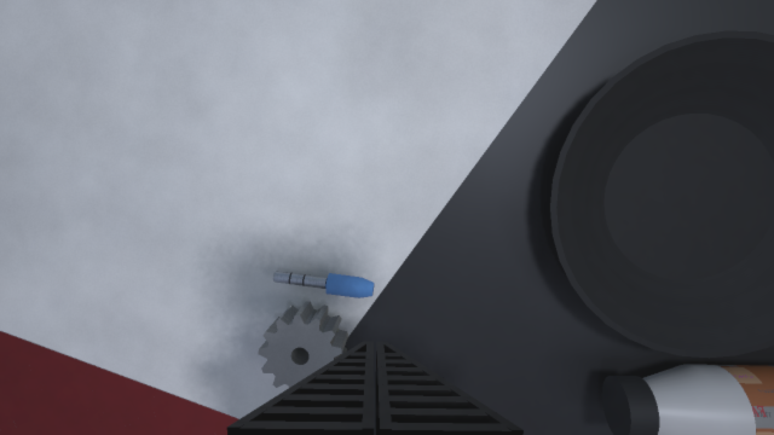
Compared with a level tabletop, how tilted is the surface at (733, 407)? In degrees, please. 33°
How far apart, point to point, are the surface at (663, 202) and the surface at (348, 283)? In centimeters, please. 16.8 centimetres
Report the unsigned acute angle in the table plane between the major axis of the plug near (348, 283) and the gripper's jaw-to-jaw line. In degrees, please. 5°
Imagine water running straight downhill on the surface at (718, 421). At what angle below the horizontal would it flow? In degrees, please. 25°
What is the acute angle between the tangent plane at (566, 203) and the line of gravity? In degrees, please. 55°
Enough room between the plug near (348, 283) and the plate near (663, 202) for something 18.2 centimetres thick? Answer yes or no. no
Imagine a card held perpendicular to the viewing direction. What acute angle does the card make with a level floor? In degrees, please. 7°
